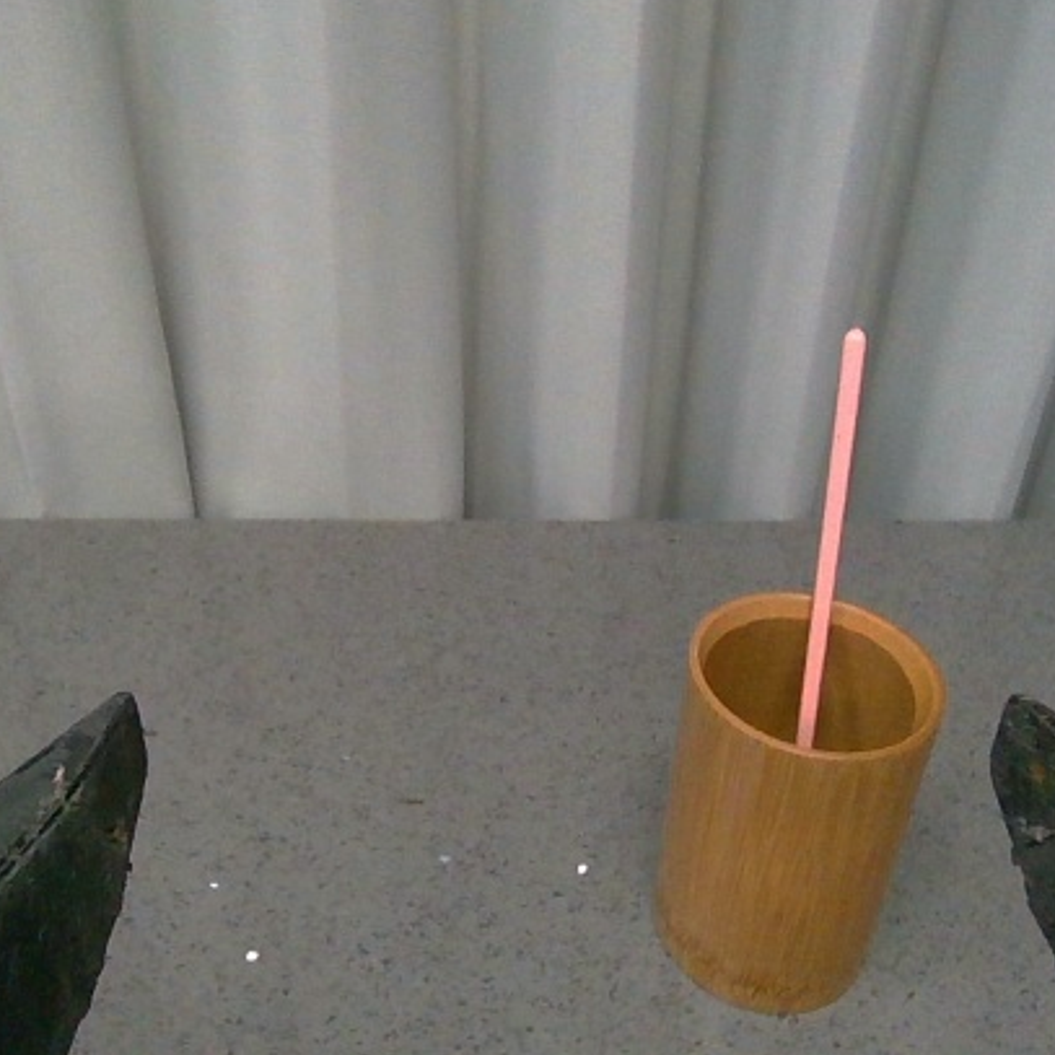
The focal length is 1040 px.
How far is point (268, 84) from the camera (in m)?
0.521
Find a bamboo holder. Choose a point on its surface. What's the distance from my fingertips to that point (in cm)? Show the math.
Where the fingertips would meet: at (545, 720), depth ≈ 10.0 cm
Bamboo holder: at (784, 833), depth ≈ 32.4 cm
Ahead = object depth − fingertip depth = 32.4 − 10.0 = 22.4 cm
Right of the fingertips ≈ 9.3 cm
Down from the fingertips ≈ 8.6 cm
Straight-line distance = √(ahead² + right² + down²) = √(22.4² + 9.3² + 8.6²) = 25.7 cm
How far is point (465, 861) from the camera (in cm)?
42.7
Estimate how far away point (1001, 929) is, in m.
0.399
